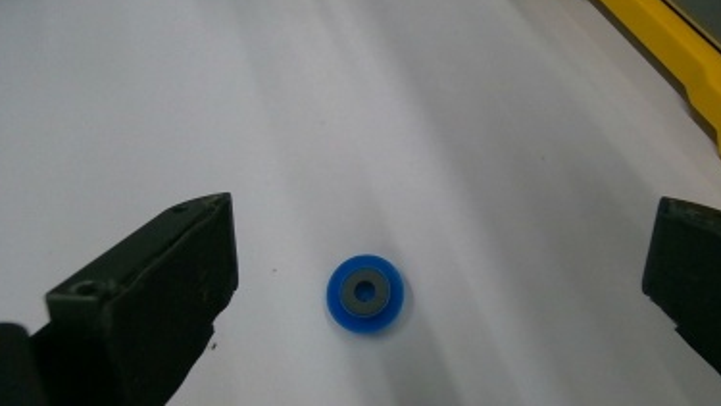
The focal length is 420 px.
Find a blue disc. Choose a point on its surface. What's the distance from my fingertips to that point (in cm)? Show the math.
Where the fingertips would meet: pixel (430, 199), depth ≈ 11.2 cm
Blue disc: pixel (366, 285), depth ≈ 16.3 cm
Forward = object depth - fingertip depth = 16.3 - 11.2 = 5.1 cm
Right of the fingertips ≈ -2.1 cm
Down from the fingertips ≈ 3.7 cm
Distance = √(forward² + right² + down²) = √(5.1² + (-2.1)² + 3.7²) = 6.6 cm
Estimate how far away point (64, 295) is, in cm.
5.5
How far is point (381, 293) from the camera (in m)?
0.159
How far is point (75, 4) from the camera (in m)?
0.249
